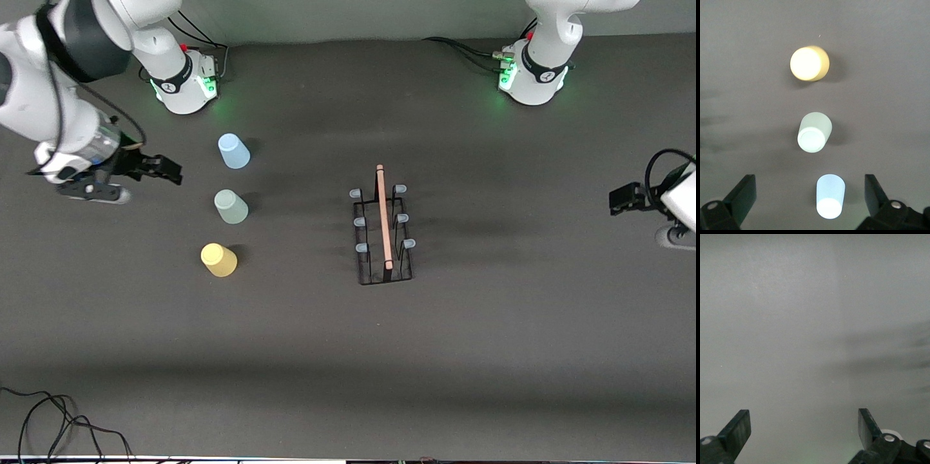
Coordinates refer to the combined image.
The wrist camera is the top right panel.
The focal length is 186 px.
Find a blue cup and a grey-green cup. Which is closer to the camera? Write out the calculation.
Blue cup: pixel (830, 196), depth ≈ 41.8 cm
Grey-green cup: pixel (814, 133), depth ≈ 36.6 cm
Compare the depths: 36.6 < 41.8
Answer: grey-green cup
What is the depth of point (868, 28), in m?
0.38
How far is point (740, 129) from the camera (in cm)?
47.8
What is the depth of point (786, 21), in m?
0.39
